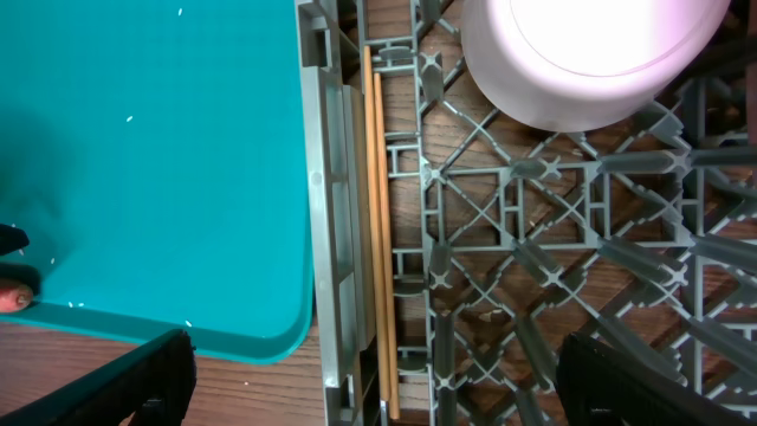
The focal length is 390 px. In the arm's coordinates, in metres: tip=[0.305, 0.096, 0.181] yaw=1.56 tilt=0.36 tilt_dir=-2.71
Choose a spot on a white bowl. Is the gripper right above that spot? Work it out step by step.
White bowl: pixel (593, 59)
Going straight down, the gripper lands at: (417, 235)
Error right in the image ≈ 0.078 m
Error up in the image ≈ 0.092 m
Image right, in the arm's axes = (cos(yaw), sin(yaw)) = (cos(1.56), sin(1.56)) = (0.011, 1.000)
Image up, in the arm's axes = (-sin(yaw), cos(yaw)) = (-1.000, 0.011)
Move = error right × image right + error up × image up = 0.078 × (0.011, 1.000) + 0.092 × (-1.000, 0.011) = (-0.091, 0.079) m
Target = tip + move = (0.305, 0.096) + (-0.091, 0.079) = (0.214, 0.175) m
Distance to move = √((-0.091)² + 0.079²) = 0.121 m
Lined up (within 0.02 m)? 0.121 ≥ 0.02, so no
